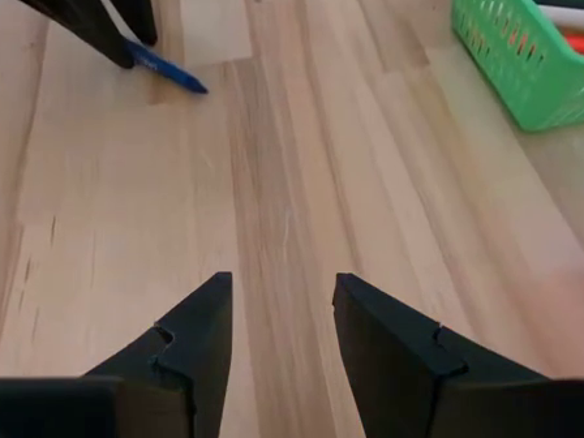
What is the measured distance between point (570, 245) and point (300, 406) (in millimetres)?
133

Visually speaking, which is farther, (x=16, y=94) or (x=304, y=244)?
(x=16, y=94)

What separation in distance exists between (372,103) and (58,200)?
0.17 metres

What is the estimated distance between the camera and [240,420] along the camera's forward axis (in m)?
0.16

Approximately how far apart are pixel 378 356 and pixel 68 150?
21.0 cm

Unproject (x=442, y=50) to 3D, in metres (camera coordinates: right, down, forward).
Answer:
(0.085, -0.097, 0.251)

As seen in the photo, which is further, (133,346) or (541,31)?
(541,31)

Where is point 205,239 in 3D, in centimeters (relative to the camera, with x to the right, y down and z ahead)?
(-4.1, 0.9, 19.7)

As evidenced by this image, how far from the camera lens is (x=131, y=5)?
243 millimetres

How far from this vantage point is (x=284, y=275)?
187 millimetres

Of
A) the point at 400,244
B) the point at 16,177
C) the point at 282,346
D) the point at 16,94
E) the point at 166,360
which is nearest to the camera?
the point at 166,360

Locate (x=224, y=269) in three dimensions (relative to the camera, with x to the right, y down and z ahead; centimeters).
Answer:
(-3.1, 2.3, 19.0)

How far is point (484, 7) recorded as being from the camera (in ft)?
0.71

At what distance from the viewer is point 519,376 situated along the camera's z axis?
0.06m

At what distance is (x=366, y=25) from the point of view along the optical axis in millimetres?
264

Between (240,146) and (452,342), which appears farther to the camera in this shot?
(240,146)

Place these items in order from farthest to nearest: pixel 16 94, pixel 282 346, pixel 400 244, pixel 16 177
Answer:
pixel 16 94, pixel 16 177, pixel 400 244, pixel 282 346

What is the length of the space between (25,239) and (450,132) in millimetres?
220

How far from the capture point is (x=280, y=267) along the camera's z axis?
189mm

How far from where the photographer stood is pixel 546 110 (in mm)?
200

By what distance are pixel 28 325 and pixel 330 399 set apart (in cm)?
13.4

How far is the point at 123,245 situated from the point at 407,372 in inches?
6.27

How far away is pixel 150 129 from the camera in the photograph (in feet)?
0.75
